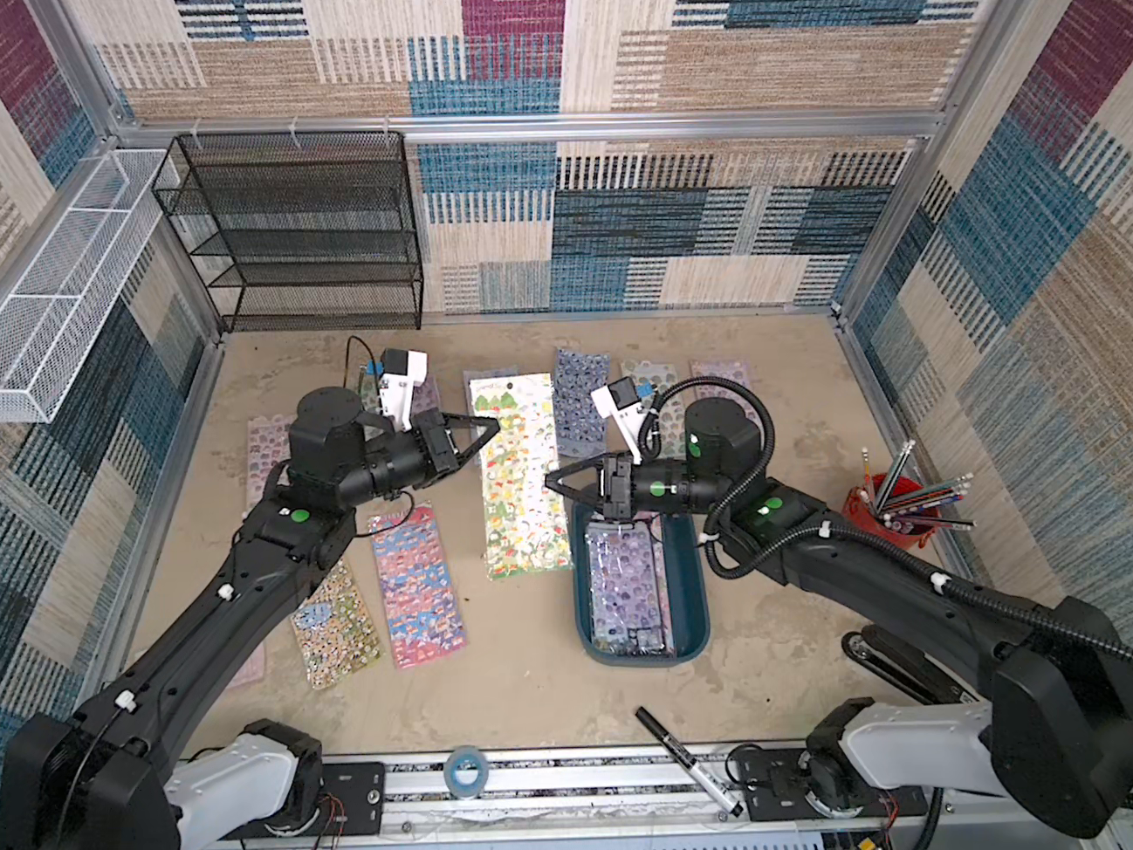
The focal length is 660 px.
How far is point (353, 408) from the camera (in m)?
0.593
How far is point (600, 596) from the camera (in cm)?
89.3
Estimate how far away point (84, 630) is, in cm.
87.7
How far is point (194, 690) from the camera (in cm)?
45.0
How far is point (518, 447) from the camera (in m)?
0.746
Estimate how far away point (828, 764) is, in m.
0.660
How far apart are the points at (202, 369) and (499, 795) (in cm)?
87.5
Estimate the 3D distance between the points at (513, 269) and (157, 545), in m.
0.722
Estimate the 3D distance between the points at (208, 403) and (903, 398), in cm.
117.4
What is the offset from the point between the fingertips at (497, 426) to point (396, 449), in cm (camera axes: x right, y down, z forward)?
-9.9, 1.8, -7.6
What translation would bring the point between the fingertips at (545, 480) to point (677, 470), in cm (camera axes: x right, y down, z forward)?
13.2, -1.9, -6.2
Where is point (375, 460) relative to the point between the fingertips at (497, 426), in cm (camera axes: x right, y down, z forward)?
-11.8, 2.7, -8.7
